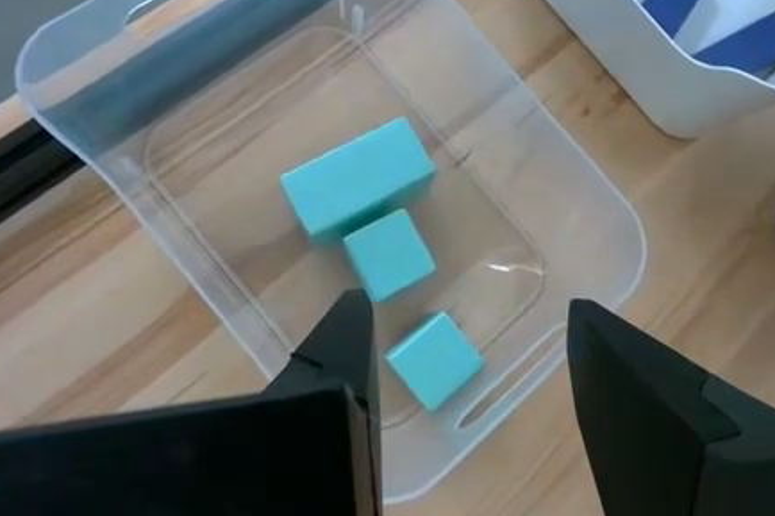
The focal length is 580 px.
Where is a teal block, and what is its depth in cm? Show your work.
Location: (436, 357)
Opposite edges: (406, 385), (466, 337)
Size in pixels = √((466 − 406)² + (385 − 337)²) = 77 px
Real size ≈ 3.1 cm
Distance from the camera = focal length × real size ÷ size in pixels = 580 × 3.1 ÷ 77 = 23.4 cm
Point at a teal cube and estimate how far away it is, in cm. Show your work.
Location: (388, 252)
Opposite edges: (372, 224), (406, 287)
Size in pixels = √((406 − 372)² + (287 − 224)²) = 72 px
Real size ≈ 3.0 cm
Distance from the camera = focal length × real size ÷ size in pixels = 580 × 3.0 ÷ 72 = 24.2 cm
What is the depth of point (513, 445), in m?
0.27
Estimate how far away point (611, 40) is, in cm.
29.3
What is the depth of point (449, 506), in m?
0.26
